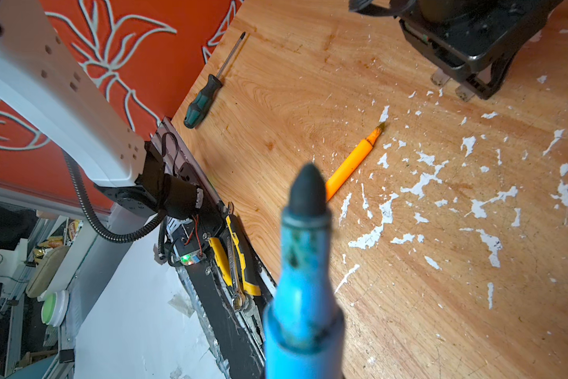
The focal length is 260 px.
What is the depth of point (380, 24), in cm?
34.5
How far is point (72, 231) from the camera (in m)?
0.77
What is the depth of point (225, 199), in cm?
43.3
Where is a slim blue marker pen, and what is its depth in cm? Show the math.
Location: (303, 355)
Opposite edges: (264, 311), (342, 311)
Apparent size = 342 - 264 = 78 px
Physical size ≈ 1.5 cm
Depth = focal length * physical size / apparent size = 260 * 1.5 / 78 = 5.0 cm
